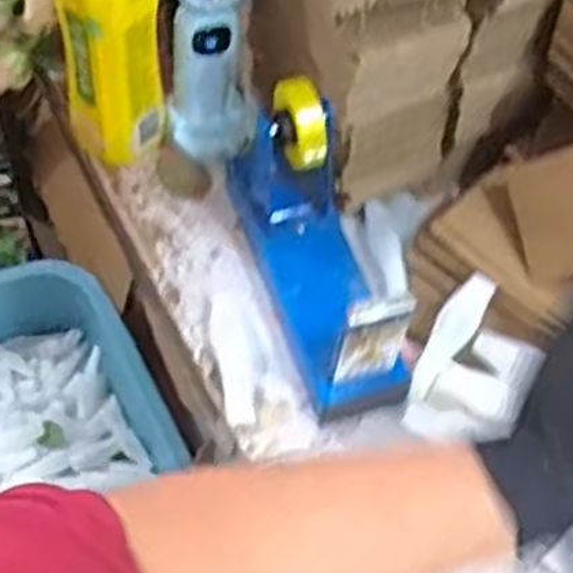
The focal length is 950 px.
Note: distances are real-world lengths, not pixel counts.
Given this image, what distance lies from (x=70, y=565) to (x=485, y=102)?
0.470 metres

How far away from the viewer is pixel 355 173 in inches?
26.13

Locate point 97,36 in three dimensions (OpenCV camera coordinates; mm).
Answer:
(-122, -162, 610)

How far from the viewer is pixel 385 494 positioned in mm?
391

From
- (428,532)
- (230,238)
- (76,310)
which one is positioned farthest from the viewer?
(76,310)

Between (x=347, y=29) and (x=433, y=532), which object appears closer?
(x=433, y=532)

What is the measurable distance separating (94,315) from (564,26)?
84.9 centimetres

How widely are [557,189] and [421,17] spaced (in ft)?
0.475

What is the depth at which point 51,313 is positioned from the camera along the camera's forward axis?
4.271ft

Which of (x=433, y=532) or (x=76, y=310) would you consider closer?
(x=433, y=532)

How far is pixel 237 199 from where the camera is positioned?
694mm

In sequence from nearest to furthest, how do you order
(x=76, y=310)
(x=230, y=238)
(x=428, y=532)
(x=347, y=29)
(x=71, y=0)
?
(x=428, y=532), (x=347, y=29), (x=71, y=0), (x=230, y=238), (x=76, y=310)

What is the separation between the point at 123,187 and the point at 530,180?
302mm

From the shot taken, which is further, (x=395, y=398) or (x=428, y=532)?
(x=395, y=398)

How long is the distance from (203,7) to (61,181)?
0.825 metres

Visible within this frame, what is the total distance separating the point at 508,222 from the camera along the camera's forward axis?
25.29 inches

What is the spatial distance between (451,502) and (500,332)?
0.257 m

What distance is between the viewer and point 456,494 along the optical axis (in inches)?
15.43

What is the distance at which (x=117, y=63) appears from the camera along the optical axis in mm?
642

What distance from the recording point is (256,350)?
649 mm

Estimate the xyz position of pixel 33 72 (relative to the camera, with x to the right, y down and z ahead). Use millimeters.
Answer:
(-217, -183, 810)

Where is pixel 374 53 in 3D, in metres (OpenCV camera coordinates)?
(0.054, -0.141, 0.572)

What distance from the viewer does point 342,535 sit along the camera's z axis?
37.8 cm
